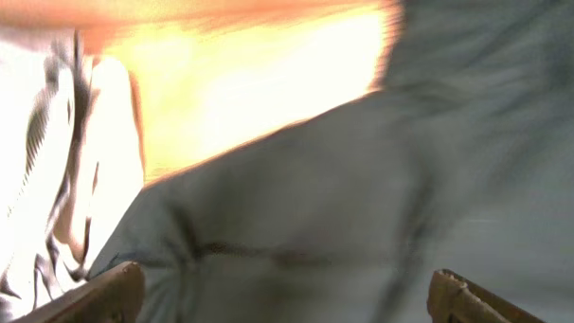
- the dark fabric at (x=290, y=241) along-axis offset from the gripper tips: 14.4 cm
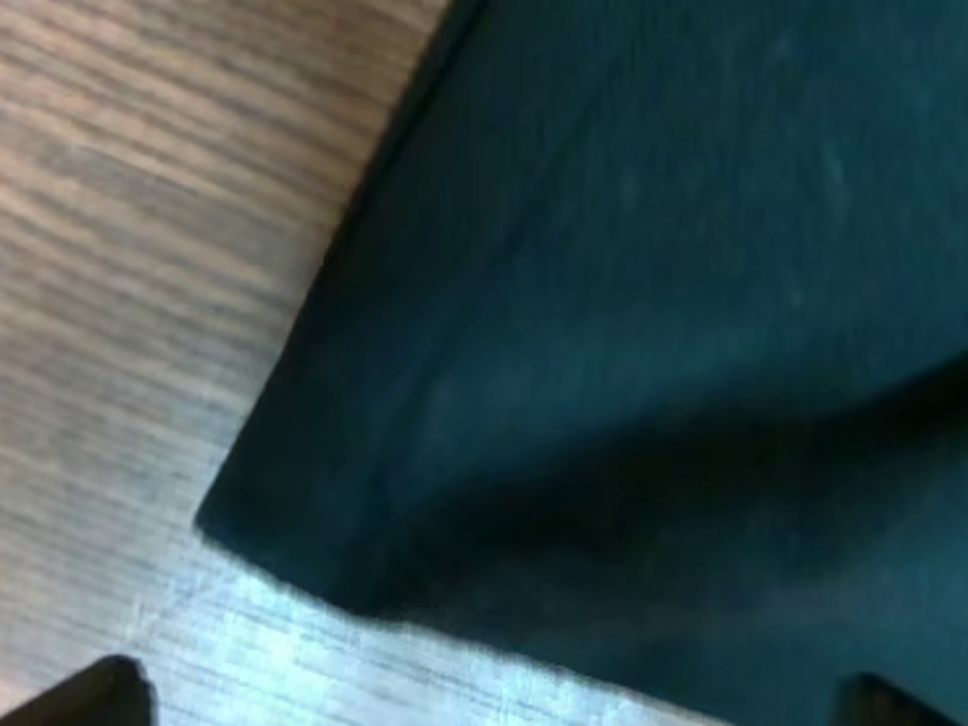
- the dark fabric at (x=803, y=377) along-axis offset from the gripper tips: 3.9 cm
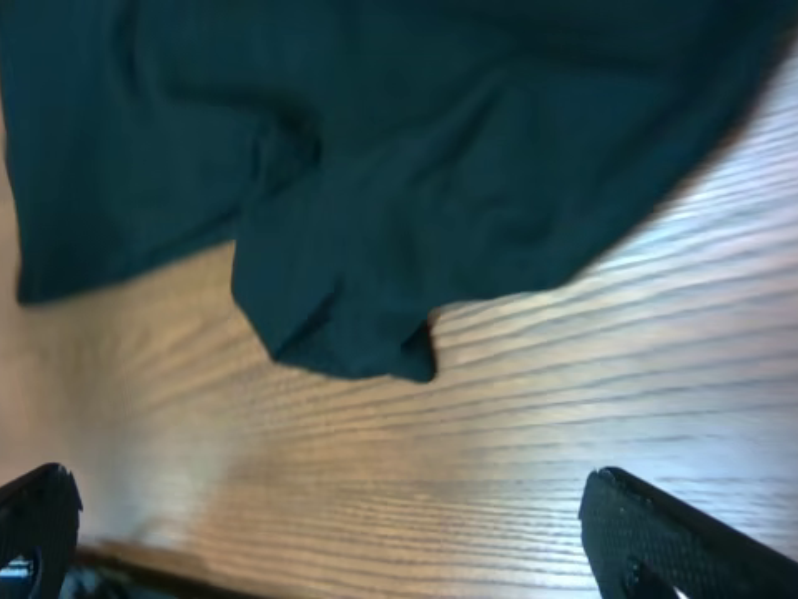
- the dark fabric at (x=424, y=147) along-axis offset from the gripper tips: 19.4 cm
